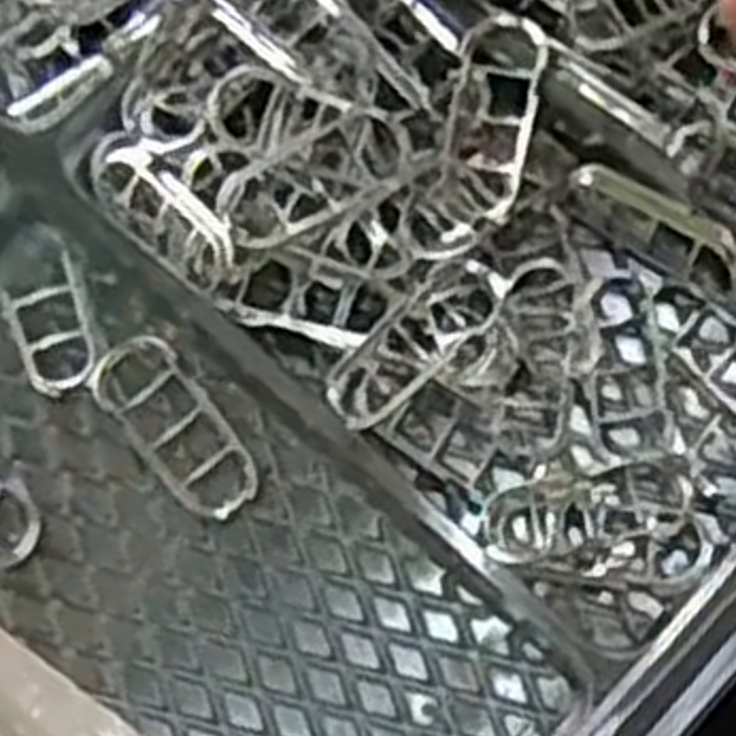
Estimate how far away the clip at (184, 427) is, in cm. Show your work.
Edges: (110, 346), (241, 509)
True size: about 5.3 cm
Size in pixels = sqrt((241 - 110)^2 + (509 - 346)^2) = 209 px
Focal length: about 1590 px
Distance = focal length * true size / size in pixels = 1590 * 5.3 / 209 = 40.3 cm
